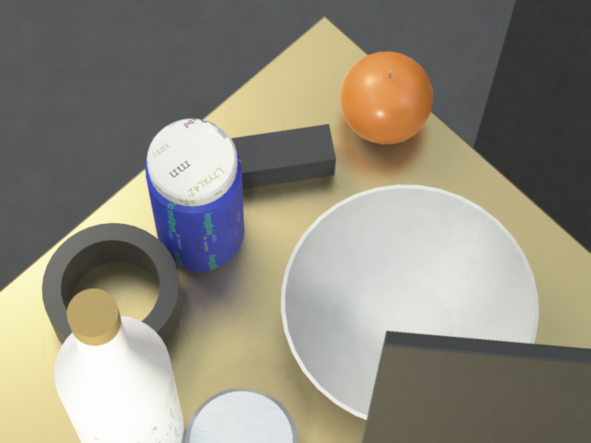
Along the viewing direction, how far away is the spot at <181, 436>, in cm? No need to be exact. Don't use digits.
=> One hundred nine centimetres
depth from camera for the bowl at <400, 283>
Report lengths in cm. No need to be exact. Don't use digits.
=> One hundred nineteen centimetres
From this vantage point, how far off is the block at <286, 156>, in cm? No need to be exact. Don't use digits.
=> One hundred twenty centimetres
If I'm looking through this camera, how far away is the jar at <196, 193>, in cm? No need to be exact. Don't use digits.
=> One hundred six centimetres
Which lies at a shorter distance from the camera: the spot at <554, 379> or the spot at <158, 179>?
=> The spot at <554, 379>
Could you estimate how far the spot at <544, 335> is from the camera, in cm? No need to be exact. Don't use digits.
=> One hundred eighteen centimetres
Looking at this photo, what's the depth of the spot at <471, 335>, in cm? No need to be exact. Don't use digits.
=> One hundred seventeen centimetres
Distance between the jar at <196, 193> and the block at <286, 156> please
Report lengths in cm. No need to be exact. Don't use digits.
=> Sixteen centimetres
